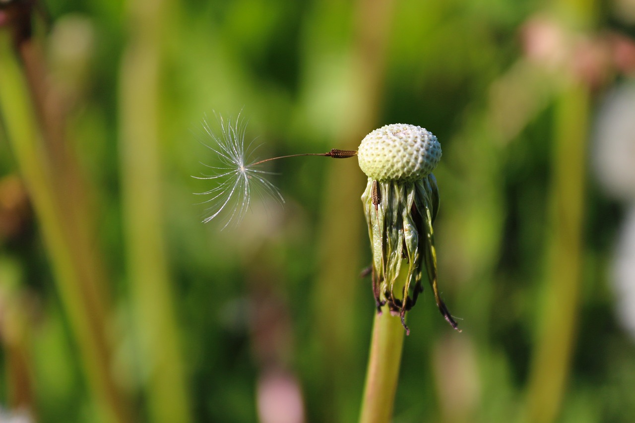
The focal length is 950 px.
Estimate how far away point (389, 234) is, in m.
0.087
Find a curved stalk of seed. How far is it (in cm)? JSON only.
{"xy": [330, 153], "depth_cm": 8.6}
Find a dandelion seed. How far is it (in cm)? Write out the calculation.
Pixel: (240, 173)
Opposite edges: (201, 195), (352, 151)
Span in the image = √((352 − 201)² + (195 − 151)²) = 157 px
Physical span ≈ 1.8 cm
Depth = focal length × physical span ÷ span in the image = 950 × 1.8 ÷ 157 = 10.9 cm
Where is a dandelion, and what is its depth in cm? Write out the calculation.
Pixel: (402, 213)
Opposite edges: (396, 124), (408, 332)
Span in the image = √((408 − 396)² + (332 − 124)²) = 208 px
Physical span ≈ 1.9 cm
Depth = focal length × physical span ÷ span in the image = 950 × 1.9 ÷ 208 = 8.7 cm
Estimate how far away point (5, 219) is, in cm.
16.1
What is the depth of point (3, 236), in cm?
16.7
